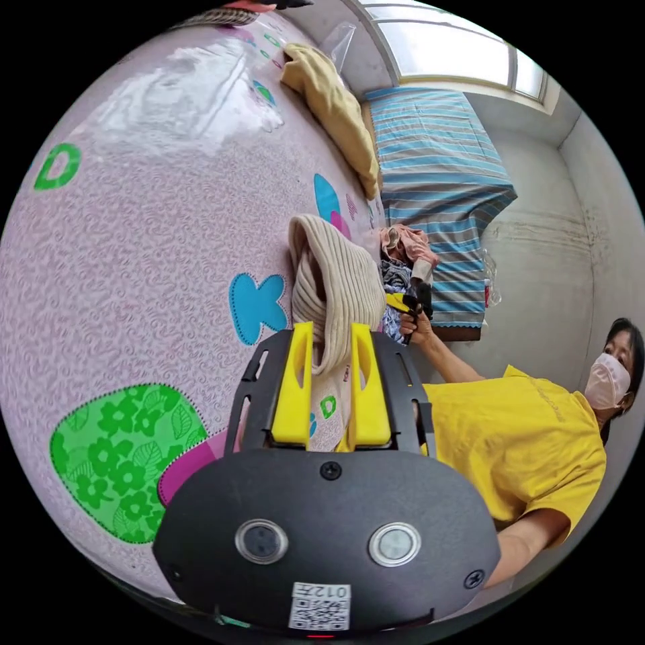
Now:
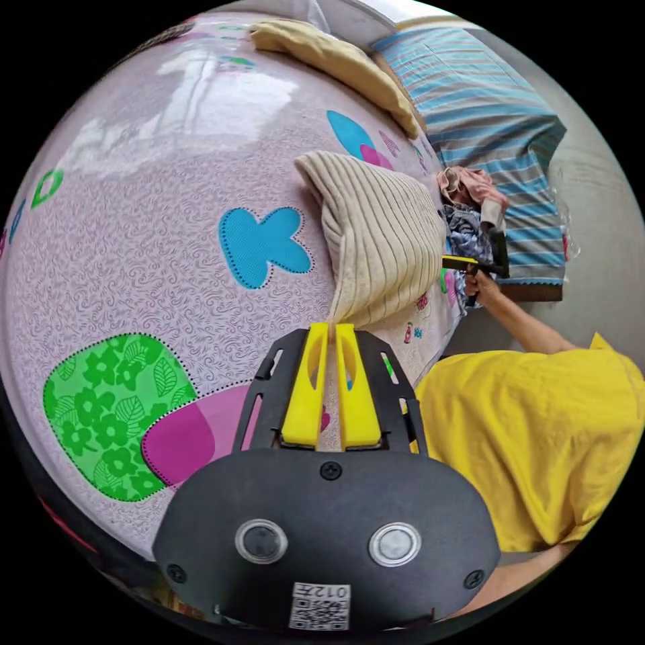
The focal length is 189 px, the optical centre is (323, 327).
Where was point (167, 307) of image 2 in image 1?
[185, 360]
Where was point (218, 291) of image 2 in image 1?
[226, 347]
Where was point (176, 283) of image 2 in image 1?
[193, 339]
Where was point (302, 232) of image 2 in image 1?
[284, 296]
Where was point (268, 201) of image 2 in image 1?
[264, 268]
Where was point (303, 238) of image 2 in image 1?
[284, 302]
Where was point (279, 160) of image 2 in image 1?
[276, 228]
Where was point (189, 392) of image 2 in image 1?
[202, 432]
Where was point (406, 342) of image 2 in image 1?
[344, 381]
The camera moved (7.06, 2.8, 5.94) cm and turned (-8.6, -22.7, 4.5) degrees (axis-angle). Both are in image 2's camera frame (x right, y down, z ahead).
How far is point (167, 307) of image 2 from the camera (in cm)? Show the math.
Match in image 1: (185, 360)
Lens distortion: too large to triangulate
Depth ≈ 12.3 cm
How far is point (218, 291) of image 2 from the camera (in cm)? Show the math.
Match in image 1: (226, 347)
Lens distortion: too large to triangulate
Depth ≈ 15.1 cm
